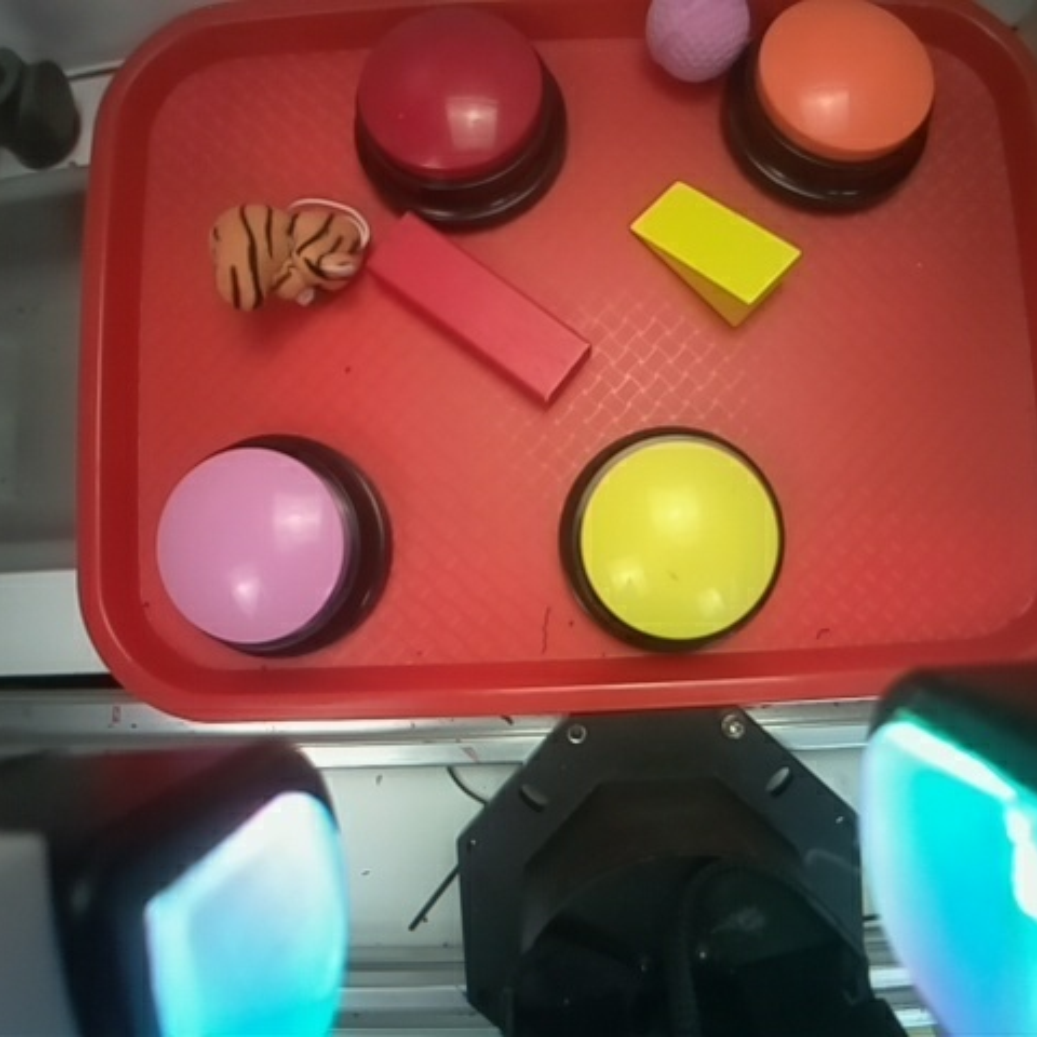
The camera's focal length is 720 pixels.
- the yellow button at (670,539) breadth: 7.9 cm
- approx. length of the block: 9.4 cm
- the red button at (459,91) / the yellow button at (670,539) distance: 18.3 cm
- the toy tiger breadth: 3.6 cm
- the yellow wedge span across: 3.4 cm
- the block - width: 2.8 cm
